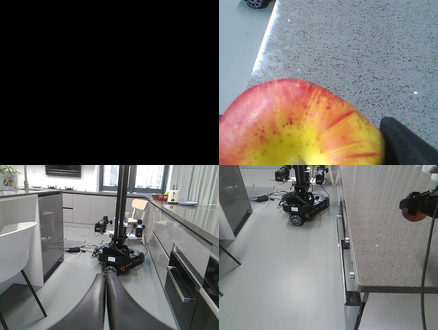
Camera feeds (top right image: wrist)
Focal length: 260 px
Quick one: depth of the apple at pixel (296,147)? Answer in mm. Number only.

94

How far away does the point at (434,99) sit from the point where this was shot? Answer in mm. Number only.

411

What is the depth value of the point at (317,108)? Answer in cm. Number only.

9.8

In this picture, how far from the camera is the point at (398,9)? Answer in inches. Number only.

21.1

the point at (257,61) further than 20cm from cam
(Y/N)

Y.

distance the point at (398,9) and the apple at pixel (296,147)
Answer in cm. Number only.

49.6

